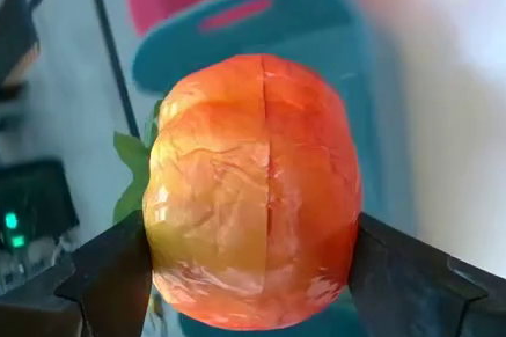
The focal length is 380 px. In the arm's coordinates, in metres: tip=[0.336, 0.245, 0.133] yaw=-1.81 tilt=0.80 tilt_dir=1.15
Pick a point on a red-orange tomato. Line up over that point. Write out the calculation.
Red-orange tomato: pixel (251, 188)
Where the gripper would land: (248, 229)
Error right in the image ≈ 0.015 m
Error up in the image ≈ 0.019 m
Image right, in the arm's axes = (cos(yaw), sin(yaw)) = (cos(-1.81), sin(-1.81)) = (-0.237, -0.972)
Image up, in the arm's axes = (-sin(yaw), cos(yaw)) = (0.972, -0.237)
Move = error right × image right + error up × image up = 0.015 × (-0.237, -0.972) + 0.019 × (0.972, -0.237) = (0.015, -0.019) m
Goal = tip + move = (0.336, 0.245) + (0.015, -0.019) = (0.351, 0.226) m
Distance to move = √(0.015² + (-0.019)²) = 0.024 m
Lined up to begin with (within 0.02 m)? 0.024 ≥ 0.02, so no
